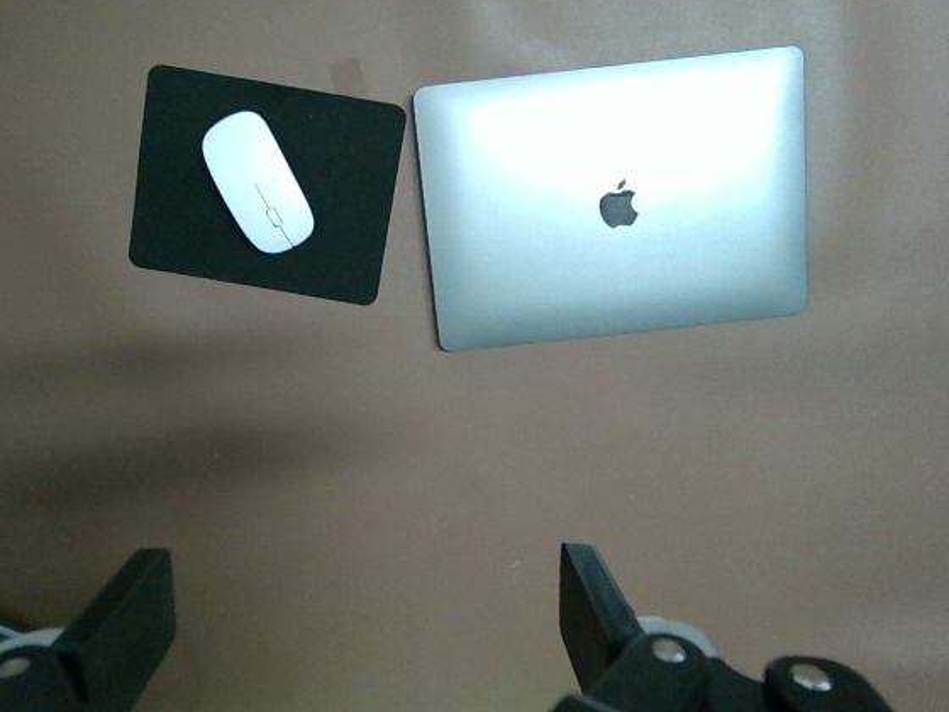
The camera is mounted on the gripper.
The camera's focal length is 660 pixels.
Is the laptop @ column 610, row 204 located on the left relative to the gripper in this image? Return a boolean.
false

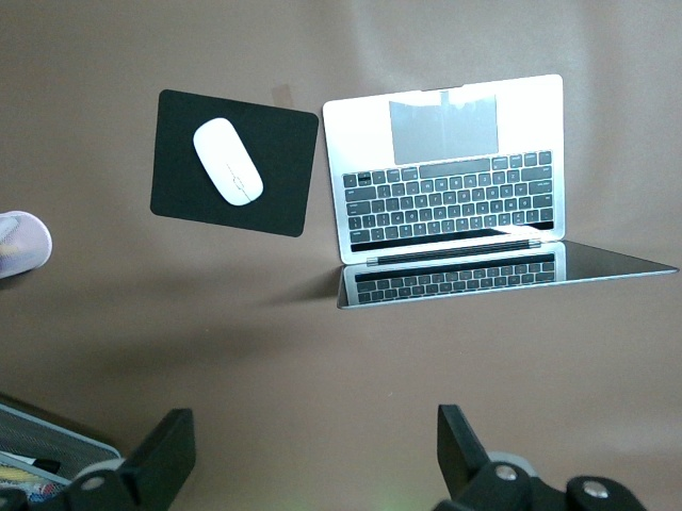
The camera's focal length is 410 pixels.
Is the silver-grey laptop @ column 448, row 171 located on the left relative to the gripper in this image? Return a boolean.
false

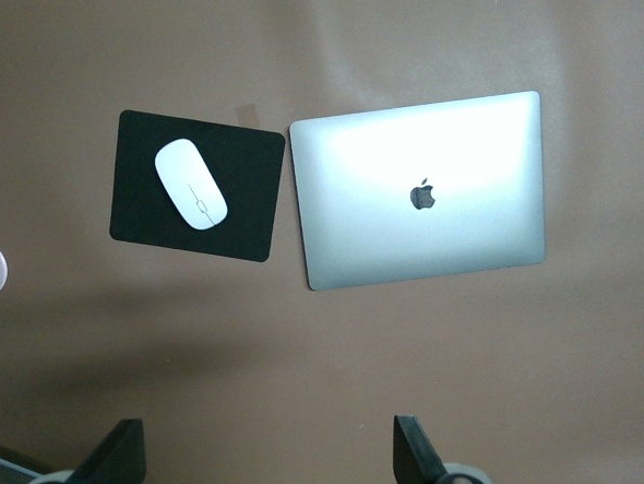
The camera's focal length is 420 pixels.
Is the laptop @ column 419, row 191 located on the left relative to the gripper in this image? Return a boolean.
false

